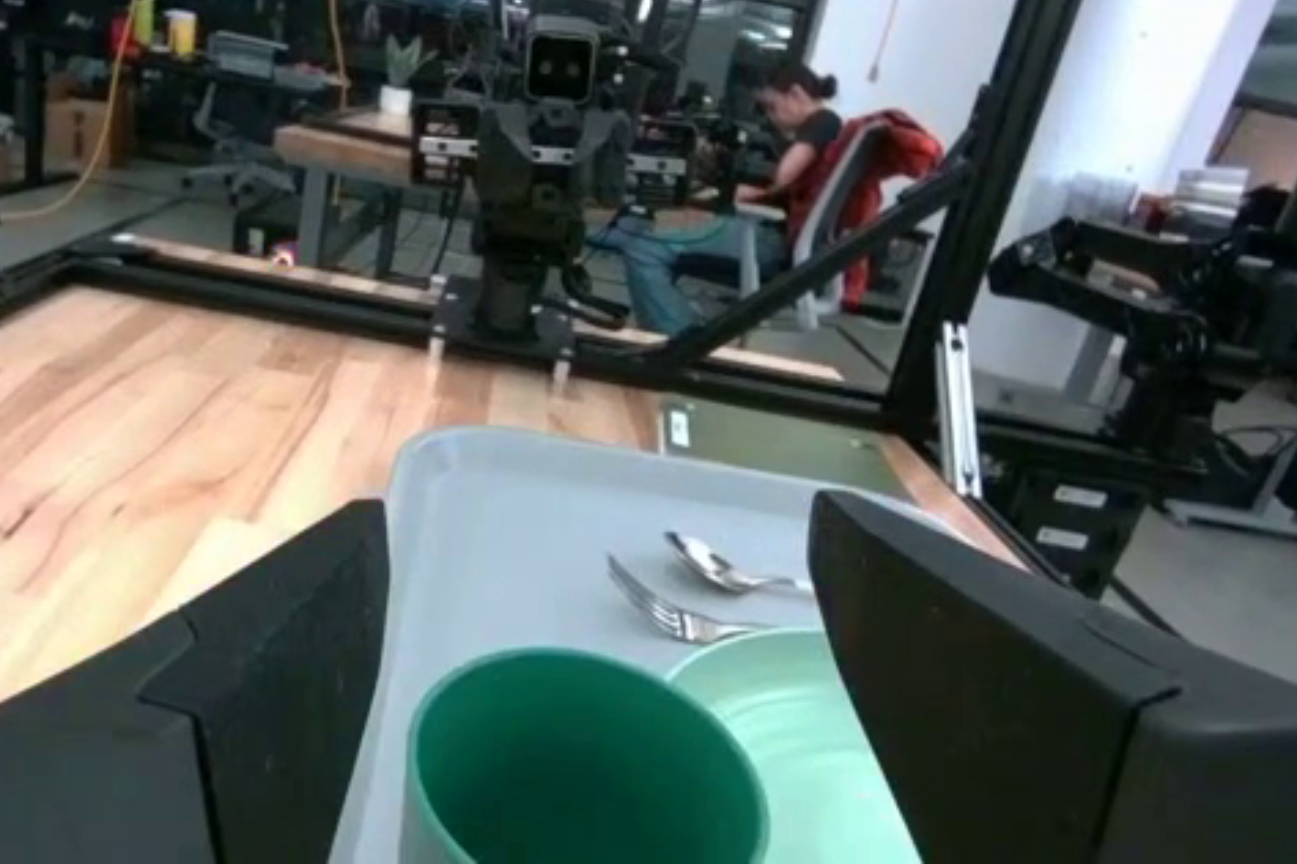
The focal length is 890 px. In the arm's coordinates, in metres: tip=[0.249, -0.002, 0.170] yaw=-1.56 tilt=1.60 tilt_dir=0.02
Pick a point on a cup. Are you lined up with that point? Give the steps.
Cup: at (574, 755)
Going straight down, the gripper lands: below the image
Offset right in the image ≈ 0.027 m
Offset up in the image ≈ 0.092 m
Image right, in the arm's axes = (cos(yaw), sin(yaw)) = (cos(-1.56), sin(-1.56)) = (0.011, -1.000)
Image up, in the arm's axes = (-sin(yaw), cos(yaw)) = (1.000, 0.011)
Move = offset right × image right + offset up × image up = 0.027 × (0.011, -1.000) + 0.092 × (1.000, 0.011) = (0.092, -0.026) m
New position = tip + move = (0.249, -0.002) + (0.092, -0.026) = (0.341, -0.028) m
Length of the move = √(0.092² + (-0.026)²) = 0.096 m
Lined up (within 0.02 m)? 0.096 ≥ 0.02, so no
